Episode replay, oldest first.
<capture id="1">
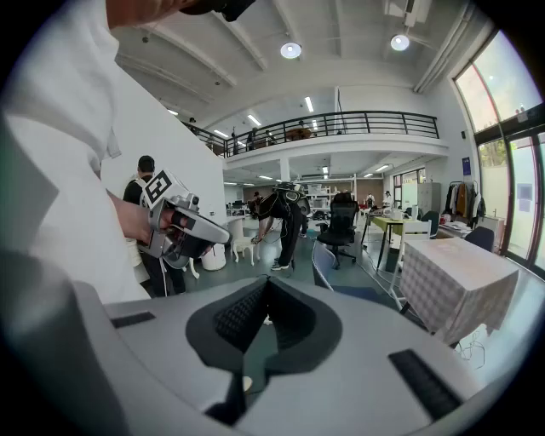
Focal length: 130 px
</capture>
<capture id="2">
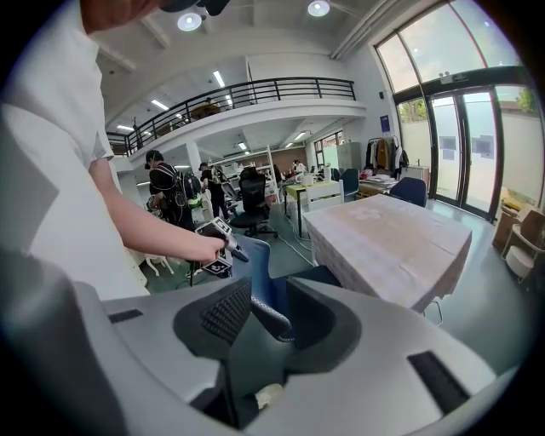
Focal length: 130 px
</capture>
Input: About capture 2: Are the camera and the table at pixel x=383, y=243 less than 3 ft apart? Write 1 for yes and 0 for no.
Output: 1
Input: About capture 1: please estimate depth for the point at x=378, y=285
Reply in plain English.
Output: The depth is 4.0 ft.
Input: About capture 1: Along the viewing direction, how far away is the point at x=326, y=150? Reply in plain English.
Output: About 10.9 ft from the camera.
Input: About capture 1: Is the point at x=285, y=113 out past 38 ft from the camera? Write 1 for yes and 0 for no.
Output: 0
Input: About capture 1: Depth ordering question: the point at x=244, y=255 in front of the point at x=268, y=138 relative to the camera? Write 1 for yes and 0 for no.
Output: 1
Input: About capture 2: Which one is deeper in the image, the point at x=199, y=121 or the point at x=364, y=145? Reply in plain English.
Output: The more distant is the point at x=364, y=145.
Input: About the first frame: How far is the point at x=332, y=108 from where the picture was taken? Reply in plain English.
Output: Somewhere near 15.8 ft.
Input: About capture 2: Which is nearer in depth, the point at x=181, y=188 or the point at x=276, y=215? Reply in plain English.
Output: The point at x=181, y=188, I think.
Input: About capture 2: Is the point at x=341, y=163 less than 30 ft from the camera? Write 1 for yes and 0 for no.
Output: 1
